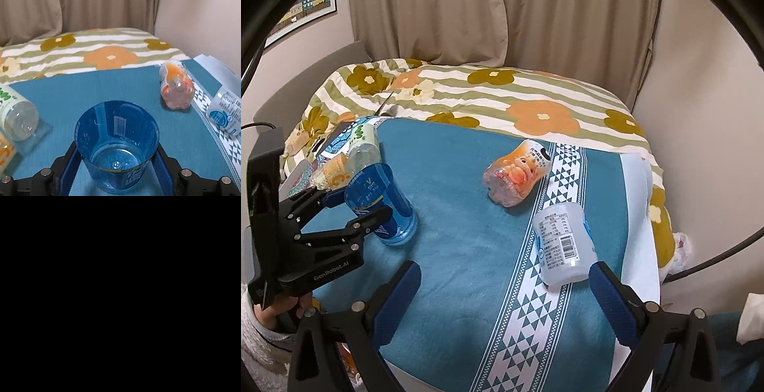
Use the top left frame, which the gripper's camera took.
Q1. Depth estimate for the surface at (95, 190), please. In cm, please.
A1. About 14.1 centimetres.

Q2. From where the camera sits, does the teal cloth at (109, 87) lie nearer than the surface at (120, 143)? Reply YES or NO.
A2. NO.

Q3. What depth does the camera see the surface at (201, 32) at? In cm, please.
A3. About 78.1 centimetres.

